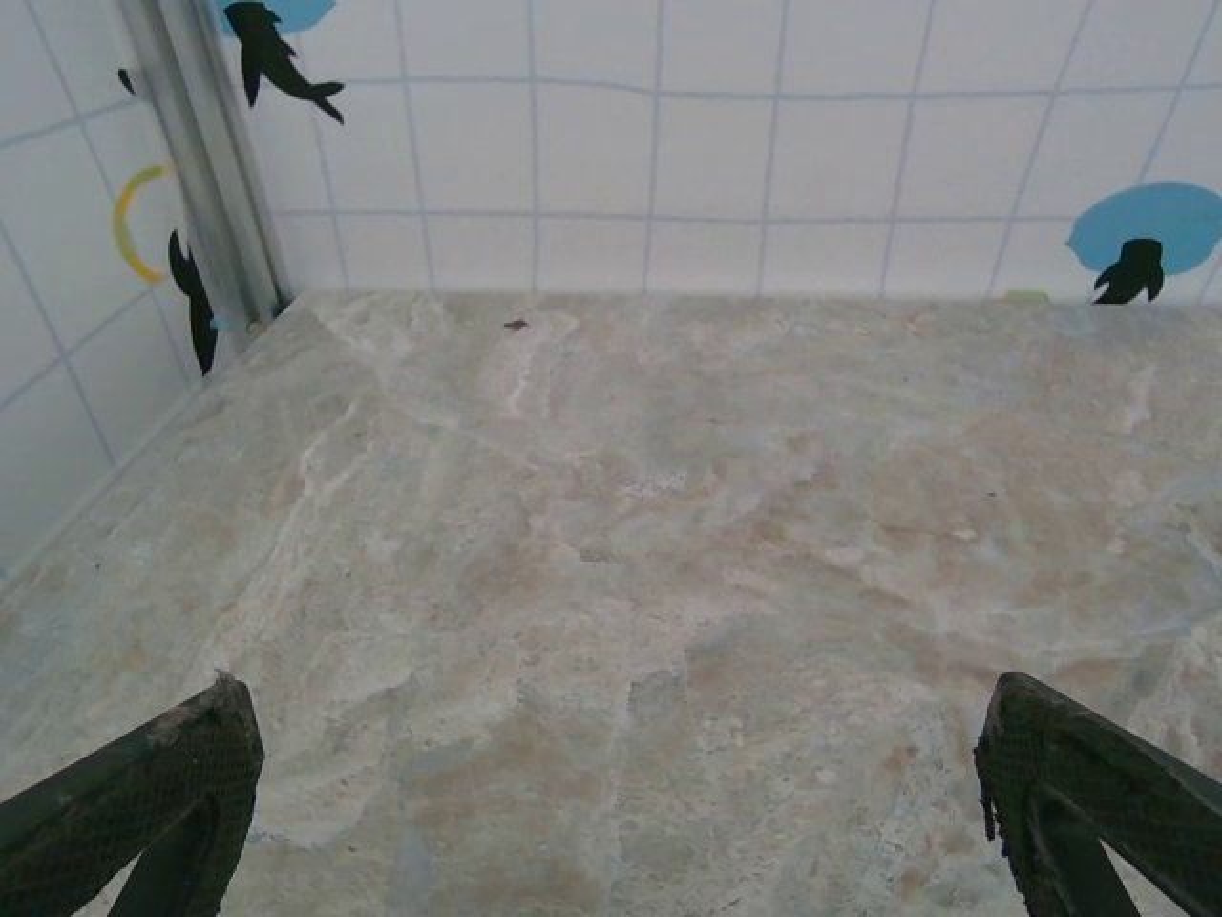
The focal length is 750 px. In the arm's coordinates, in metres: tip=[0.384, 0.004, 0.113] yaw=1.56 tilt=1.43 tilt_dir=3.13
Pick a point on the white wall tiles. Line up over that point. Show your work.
White wall tiles: at (764, 153)
Where the gripper would land: below the image
Offset right in the image ≈ 0.091 m
Offset up in the image ≈ 0.412 m
Image right, in the arm's axes = (cos(yaw), sin(yaw)) = (cos(1.56), sin(1.56)) = (0.011, 1.000)
Image up, in the arm's axes = (-sin(yaw), cos(yaw)) = (-1.000, 0.011)
Move = offset right × image right + offset up × image up = 0.091 × (0.011, 1.000) + 0.412 × (-1.000, 0.011) = (-0.411, 0.096) m
Target = tip + move = (0.384, 0.004) + (-0.411, 0.096) = (-0.027, 0.100) m
Length of the move = √((-0.411)² + 0.096²) = 0.422 m
Lined up to begin with (within 0.02 m)? 0.422 ≥ 0.02, so no
